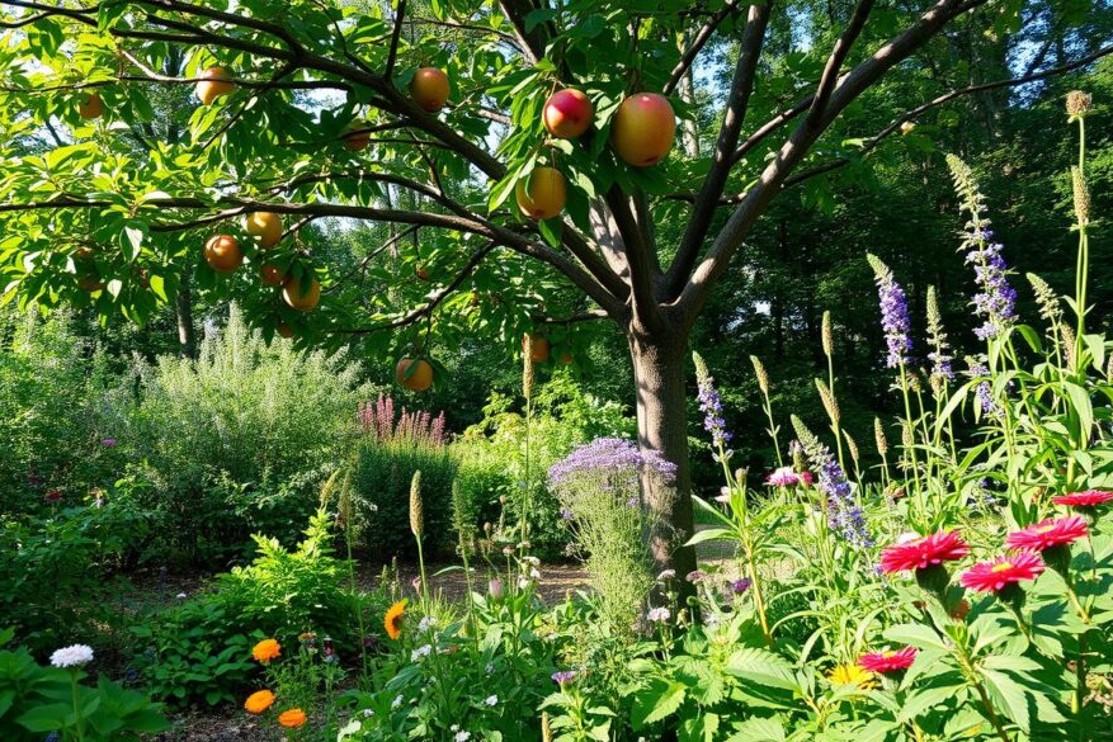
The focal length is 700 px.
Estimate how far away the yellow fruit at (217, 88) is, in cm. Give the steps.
Edge pixels: (195, 94), (230, 74)
Physical size ≈ 11.9 cm
Size in the image = √((230 - 195)² + (94 - 74)²) = 40 px
Distance = focal length × physical size / size in the image = 700 × 11.9 / 40 = 208.2 cm
